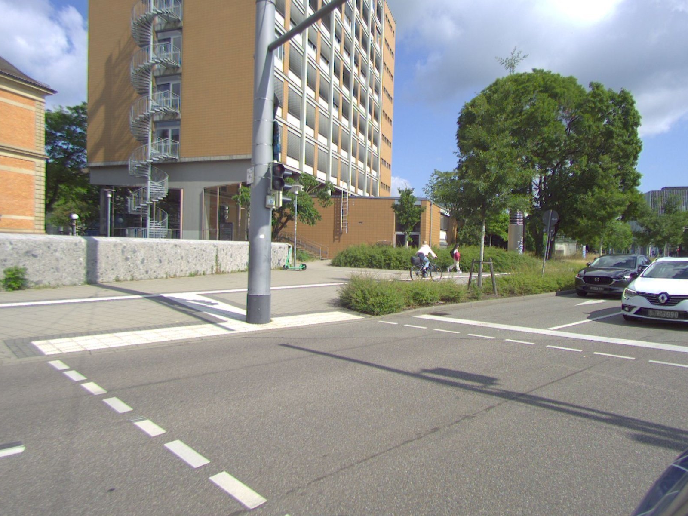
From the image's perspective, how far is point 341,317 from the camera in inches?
367

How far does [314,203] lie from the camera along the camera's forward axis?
35228 mm

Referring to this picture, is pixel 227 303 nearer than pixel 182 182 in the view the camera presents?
Yes

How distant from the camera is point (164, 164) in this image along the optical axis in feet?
116

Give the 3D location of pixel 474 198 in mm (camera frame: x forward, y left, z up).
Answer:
(13722, -4197, 1837)

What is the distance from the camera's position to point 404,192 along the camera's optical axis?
27.8 meters

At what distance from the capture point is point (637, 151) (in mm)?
36068

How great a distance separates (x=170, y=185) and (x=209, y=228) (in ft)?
17.2

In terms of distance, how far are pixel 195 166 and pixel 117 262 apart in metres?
22.5

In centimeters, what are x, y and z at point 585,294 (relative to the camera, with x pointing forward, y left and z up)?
(1549, -873, -127)

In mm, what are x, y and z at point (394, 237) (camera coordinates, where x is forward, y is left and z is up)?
(33978, -4008, 1555)

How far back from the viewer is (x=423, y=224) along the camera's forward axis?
109 ft

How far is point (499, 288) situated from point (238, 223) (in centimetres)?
2756

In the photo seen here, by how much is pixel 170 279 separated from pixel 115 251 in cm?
196

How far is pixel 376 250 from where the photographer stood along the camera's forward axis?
27.1 metres

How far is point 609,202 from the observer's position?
70.2 feet

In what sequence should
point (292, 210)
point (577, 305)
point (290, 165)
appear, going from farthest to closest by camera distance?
point (290, 165) → point (292, 210) → point (577, 305)

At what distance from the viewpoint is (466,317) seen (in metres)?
9.85

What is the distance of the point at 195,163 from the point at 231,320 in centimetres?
2903

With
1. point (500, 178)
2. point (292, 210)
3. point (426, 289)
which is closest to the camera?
point (426, 289)

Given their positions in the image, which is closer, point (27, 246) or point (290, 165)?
point (27, 246)

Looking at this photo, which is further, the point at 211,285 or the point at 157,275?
the point at 157,275

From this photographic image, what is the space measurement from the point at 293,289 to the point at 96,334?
6776mm
